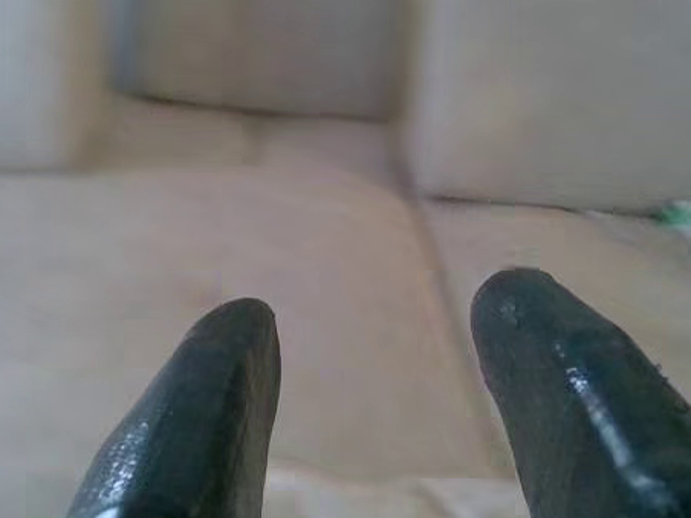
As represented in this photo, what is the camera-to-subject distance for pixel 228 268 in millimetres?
821

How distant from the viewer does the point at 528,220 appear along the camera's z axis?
99.8 cm

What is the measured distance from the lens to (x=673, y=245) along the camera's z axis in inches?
39.16

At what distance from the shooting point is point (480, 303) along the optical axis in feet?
0.333

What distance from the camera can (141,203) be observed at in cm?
89.6

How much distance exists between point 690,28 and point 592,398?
1.106 meters

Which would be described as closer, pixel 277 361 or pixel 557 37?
pixel 277 361

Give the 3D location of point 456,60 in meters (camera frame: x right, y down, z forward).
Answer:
(0.167, -0.300, 0.946)

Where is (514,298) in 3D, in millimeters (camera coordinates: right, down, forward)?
(24, 6, 90)

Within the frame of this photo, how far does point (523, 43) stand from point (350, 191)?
34.5 centimetres

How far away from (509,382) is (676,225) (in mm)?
1080

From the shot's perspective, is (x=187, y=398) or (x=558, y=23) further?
(x=558, y=23)

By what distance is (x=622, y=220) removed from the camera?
3.389 feet

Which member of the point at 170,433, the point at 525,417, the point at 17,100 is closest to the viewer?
the point at 170,433

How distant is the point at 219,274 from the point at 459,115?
445 millimetres

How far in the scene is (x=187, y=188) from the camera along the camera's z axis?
0.948 m

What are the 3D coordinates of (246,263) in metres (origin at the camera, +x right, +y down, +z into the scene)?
(-0.131, 0.006, 0.830)

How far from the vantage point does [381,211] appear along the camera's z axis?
0.973 m

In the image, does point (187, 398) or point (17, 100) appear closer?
point (187, 398)

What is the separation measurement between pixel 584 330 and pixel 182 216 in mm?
854

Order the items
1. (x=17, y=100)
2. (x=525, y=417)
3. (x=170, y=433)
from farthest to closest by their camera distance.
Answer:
1. (x=17, y=100)
2. (x=525, y=417)
3. (x=170, y=433)

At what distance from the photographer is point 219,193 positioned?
37.51 inches

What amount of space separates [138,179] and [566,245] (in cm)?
65.5
